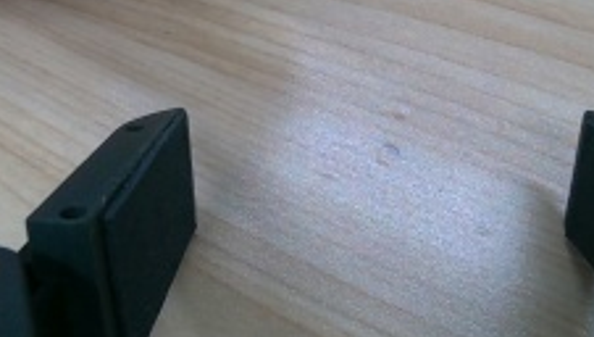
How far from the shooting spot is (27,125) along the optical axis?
0.117m

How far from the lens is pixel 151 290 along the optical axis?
7.5cm

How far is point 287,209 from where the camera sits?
10.7 cm

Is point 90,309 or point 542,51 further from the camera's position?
point 542,51

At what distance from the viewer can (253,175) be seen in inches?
4.32

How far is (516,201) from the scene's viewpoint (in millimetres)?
104

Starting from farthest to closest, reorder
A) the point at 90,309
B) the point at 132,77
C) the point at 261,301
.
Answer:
the point at 132,77, the point at 261,301, the point at 90,309

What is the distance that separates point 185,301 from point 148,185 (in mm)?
33

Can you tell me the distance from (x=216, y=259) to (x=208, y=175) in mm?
17

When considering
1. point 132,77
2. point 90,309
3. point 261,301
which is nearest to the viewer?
point 90,309

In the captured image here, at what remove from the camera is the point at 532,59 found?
0.117 meters

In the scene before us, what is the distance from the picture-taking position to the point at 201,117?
4.56 inches

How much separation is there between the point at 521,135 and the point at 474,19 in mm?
29

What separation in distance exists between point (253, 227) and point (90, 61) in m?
0.052

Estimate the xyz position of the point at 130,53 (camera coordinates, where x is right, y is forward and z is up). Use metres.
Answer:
(-0.036, 0.123, 0.025)

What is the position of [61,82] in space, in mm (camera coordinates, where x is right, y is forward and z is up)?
(-49, 121, 18)

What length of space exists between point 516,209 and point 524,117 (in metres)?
0.020

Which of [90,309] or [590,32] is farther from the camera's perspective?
[590,32]

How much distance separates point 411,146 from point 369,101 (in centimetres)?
1.3

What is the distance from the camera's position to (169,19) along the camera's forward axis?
0.416ft

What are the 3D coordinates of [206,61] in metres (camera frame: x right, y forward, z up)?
(-0.019, 0.121, 0.023)

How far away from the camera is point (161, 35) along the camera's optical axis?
12.5 centimetres

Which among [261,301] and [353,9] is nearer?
[261,301]
